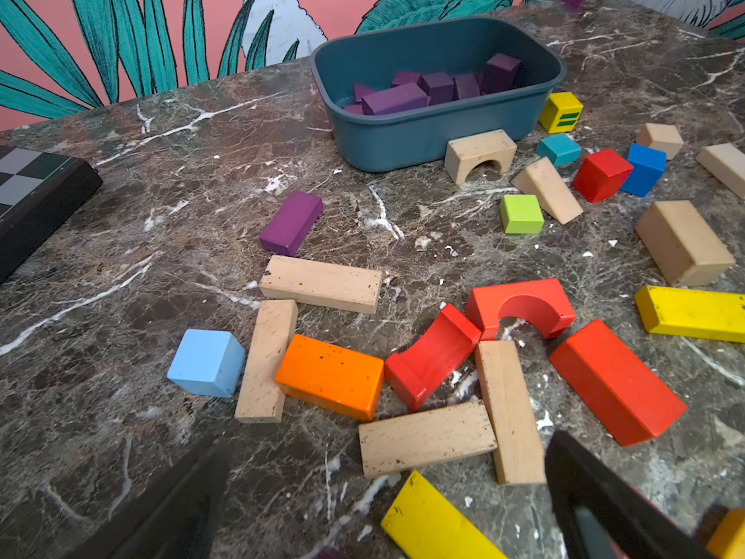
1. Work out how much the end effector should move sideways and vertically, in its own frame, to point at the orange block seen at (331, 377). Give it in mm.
31 mm to the left, then 52 mm down.
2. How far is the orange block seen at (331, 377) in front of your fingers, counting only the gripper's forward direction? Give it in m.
0.078 m.
